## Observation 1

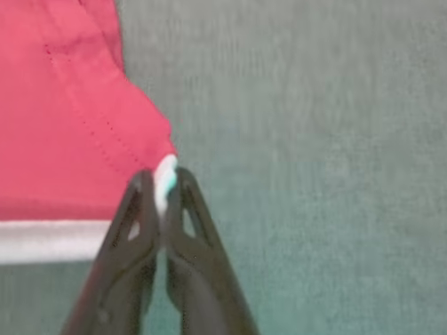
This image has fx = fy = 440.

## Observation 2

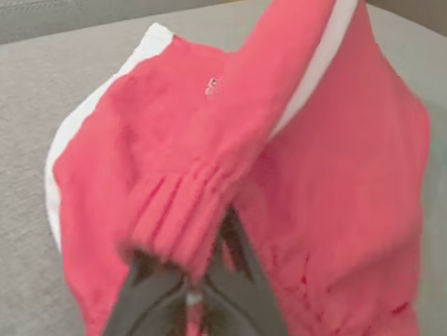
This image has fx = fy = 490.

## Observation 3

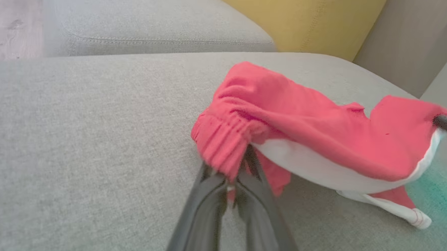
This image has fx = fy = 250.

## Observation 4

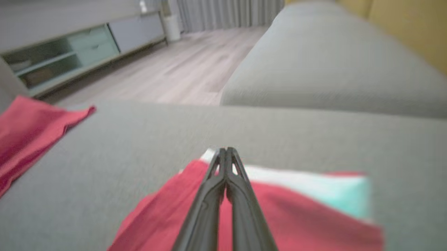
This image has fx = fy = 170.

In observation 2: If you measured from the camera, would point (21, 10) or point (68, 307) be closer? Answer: point (68, 307)
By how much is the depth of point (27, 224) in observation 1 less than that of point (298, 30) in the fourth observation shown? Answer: 60.3 cm
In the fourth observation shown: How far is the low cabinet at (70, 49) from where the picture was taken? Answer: ~155.9 cm
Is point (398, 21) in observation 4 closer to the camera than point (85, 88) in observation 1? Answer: no
